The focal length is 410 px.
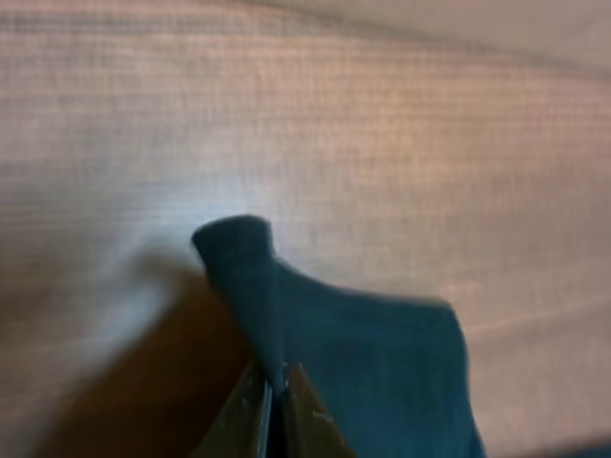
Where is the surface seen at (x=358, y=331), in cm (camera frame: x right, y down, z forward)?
(2.3, 4.6, 18.8)

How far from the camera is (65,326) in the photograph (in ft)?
0.452

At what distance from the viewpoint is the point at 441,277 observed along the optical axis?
21.4 centimetres

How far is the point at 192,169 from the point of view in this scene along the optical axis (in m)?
0.167

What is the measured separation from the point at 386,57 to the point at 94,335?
0.634 feet

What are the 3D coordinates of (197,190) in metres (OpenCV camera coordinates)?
(-0.044, -0.016, 0.167)

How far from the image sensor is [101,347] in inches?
5.58

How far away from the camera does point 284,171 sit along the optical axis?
0.186 m

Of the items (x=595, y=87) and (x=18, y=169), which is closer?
(x=18, y=169)

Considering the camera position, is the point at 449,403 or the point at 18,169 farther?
the point at 449,403

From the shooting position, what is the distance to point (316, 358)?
17.8 centimetres

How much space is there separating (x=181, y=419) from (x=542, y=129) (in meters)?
0.266

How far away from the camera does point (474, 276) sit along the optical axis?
0.224 m

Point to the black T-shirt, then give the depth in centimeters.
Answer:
[365, 370], 18.7 centimeters

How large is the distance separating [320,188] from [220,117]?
0.055m

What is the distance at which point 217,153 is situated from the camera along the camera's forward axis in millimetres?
173

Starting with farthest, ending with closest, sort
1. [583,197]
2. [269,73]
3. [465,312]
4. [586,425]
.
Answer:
1. [583,197]
2. [586,425]
3. [465,312]
4. [269,73]

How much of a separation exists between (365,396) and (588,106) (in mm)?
257
